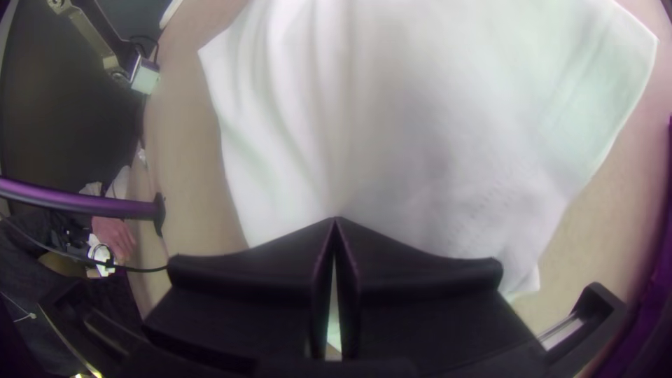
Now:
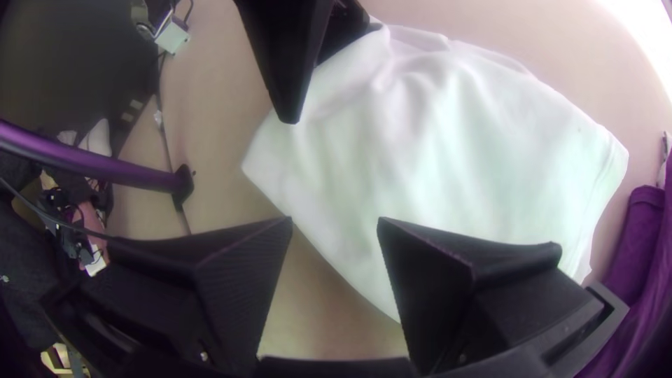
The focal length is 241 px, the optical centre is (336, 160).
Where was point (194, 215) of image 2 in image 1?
[169, 239]
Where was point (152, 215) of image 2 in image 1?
[147, 244]
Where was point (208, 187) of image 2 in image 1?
[173, 210]
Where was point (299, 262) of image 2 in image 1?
hidden
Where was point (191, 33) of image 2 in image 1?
[161, 72]
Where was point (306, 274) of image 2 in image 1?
hidden
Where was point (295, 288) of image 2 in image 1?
hidden
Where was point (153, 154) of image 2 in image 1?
[143, 188]
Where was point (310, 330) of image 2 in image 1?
hidden
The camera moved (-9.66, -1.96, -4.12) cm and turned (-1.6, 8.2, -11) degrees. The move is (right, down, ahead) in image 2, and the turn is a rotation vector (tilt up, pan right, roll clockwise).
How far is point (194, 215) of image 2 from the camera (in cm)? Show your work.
In image 1: (169, 239)
Lens distortion: too large to triangulate
Depth ≈ 26.5 cm
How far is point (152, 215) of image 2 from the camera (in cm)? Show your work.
In image 1: (147, 244)
Lens distortion: too large to triangulate
Depth ≈ 30.2 cm
